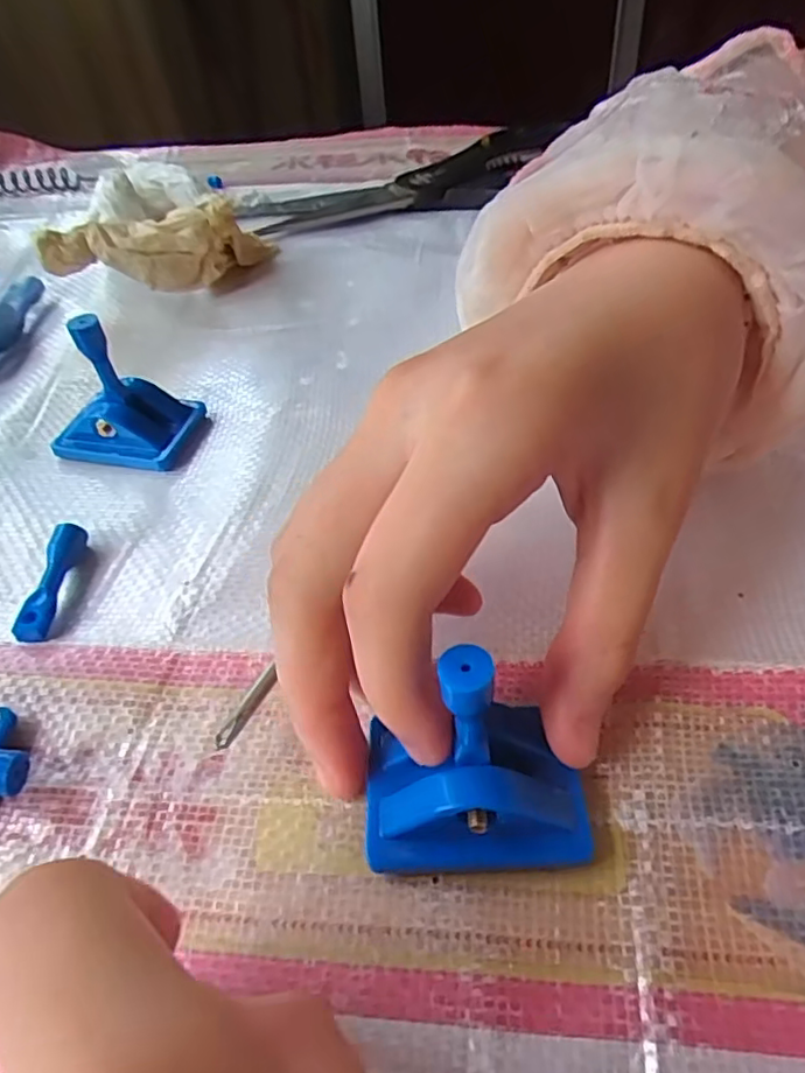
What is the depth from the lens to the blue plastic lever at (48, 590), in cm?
19.6
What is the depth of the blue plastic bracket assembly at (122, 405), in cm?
23.2
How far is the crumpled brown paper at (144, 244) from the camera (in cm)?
30.9
